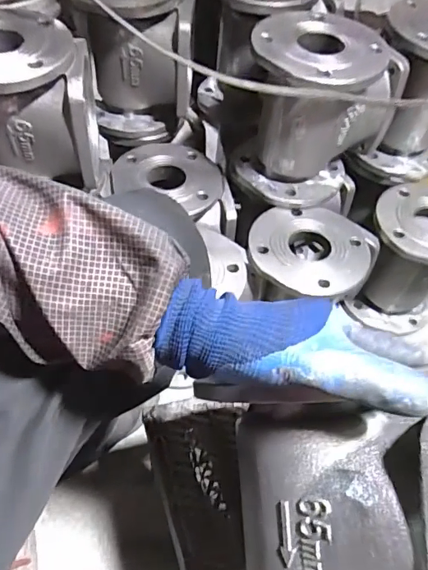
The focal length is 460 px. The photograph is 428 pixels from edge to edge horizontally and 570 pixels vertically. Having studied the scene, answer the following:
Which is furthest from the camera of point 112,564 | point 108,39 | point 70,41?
point 108,39

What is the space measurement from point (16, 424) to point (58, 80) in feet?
1.459

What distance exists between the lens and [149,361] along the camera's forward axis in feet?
0.856

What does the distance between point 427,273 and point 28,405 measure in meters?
0.653

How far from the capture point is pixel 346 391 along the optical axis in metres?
0.247

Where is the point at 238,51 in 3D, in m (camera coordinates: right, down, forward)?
(0.038, -0.372, 0.816)

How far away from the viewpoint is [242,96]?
86.5cm

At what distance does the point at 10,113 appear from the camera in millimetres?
606

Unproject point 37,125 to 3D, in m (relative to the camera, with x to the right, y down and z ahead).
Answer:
(-0.231, -0.203, 0.624)

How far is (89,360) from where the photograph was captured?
0.276 metres

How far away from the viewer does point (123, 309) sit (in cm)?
26.6

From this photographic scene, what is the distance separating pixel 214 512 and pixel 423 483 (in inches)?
10.45

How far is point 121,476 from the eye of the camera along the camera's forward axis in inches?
25.32

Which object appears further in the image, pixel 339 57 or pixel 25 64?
pixel 339 57

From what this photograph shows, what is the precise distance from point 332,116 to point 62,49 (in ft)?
1.194

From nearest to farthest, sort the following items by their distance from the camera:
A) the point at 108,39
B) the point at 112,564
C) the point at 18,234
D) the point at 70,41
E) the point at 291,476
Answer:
1. the point at 18,234
2. the point at 291,476
3. the point at 112,564
4. the point at 70,41
5. the point at 108,39

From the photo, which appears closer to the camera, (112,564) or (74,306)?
(74,306)

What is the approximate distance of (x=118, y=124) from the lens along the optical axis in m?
0.832

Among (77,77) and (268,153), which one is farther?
(268,153)

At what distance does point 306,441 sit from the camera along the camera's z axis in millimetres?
294

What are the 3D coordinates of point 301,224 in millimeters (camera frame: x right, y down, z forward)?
(132, -87, 724)

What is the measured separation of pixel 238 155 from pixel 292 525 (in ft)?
2.165

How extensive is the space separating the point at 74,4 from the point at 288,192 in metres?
0.400
